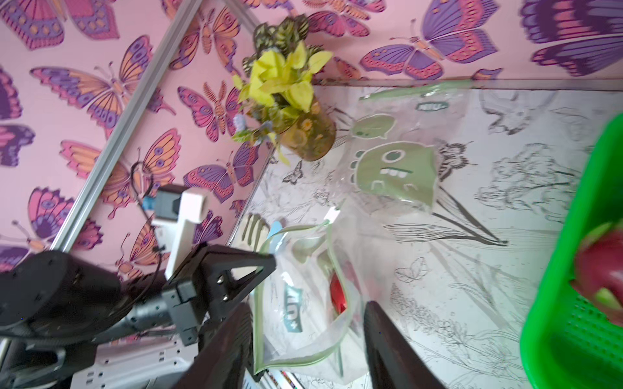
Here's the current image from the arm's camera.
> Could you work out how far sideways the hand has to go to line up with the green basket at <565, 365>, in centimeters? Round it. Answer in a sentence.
The off-center distance of the green basket at <565, 365> from the gripper centerline is 35 centimeters to the right.
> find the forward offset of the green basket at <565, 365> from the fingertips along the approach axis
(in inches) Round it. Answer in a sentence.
The forward offset of the green basket at <565, 365> from the gripper's fingertips along the approach axis is 4 inches.
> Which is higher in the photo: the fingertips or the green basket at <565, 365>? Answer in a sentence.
In the photo, the fingertips appear higher than the green basket at <565, 365>.
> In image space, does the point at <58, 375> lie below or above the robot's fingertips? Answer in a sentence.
The point at <58, 375> appears below the robot's fingertips in the camera image.
